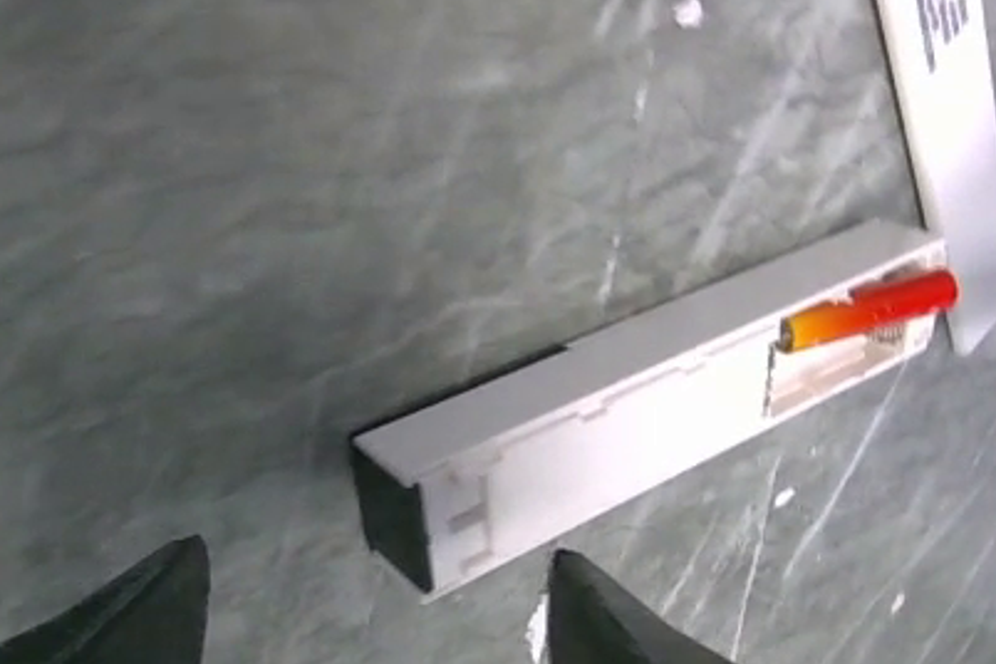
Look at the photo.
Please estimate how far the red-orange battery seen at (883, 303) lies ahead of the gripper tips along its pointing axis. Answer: 0.08 m.
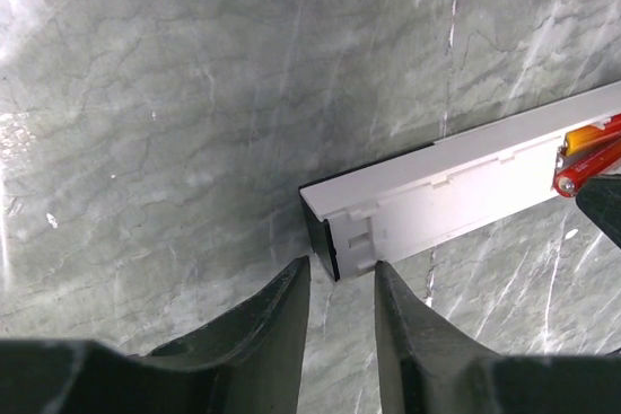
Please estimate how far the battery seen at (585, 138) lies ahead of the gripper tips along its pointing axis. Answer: 0.04 m.
